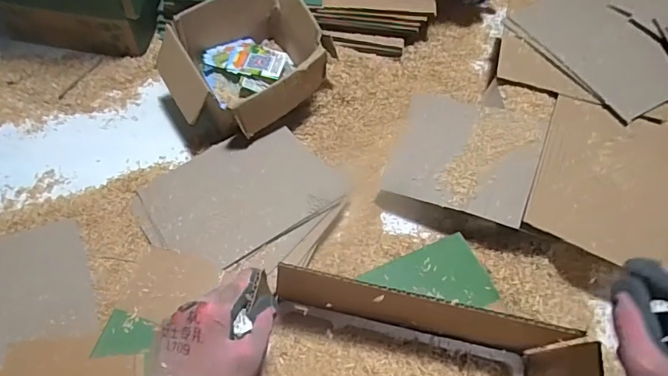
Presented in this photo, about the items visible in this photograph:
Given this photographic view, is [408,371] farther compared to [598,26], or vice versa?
[598,26]

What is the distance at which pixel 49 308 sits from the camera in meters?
0.53

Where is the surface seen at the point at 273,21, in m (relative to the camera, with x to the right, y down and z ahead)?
(-0.101, -0.263, 0.734)

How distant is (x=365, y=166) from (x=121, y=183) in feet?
1.21

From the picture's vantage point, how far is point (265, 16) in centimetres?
72.5

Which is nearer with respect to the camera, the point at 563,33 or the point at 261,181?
the point at 261,181

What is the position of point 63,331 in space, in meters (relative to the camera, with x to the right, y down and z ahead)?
(-0.349, 0.185, 0.526)

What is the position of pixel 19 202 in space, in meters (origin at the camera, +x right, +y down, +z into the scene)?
(-0.463, 0.020, 0.605)

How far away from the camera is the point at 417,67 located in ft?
2.66

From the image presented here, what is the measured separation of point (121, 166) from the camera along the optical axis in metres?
0.66

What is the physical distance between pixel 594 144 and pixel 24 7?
0.87 m

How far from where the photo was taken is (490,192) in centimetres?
63.8

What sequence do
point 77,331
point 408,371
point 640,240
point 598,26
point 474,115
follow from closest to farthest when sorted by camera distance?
point 408,371
point 77,331
point 640,240
point 474,115
point 598,26

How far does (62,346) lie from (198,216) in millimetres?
237

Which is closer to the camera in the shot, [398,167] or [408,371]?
[408,371]

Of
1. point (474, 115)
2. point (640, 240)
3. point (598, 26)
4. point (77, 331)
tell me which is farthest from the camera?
point (598, 26)

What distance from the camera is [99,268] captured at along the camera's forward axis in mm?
566

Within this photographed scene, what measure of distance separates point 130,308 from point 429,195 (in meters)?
0.42

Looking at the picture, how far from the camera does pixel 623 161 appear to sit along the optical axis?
67.1cm

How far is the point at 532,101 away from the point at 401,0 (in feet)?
0.88

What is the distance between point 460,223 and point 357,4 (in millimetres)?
393

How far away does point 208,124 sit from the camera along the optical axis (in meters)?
0.70

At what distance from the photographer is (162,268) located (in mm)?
546
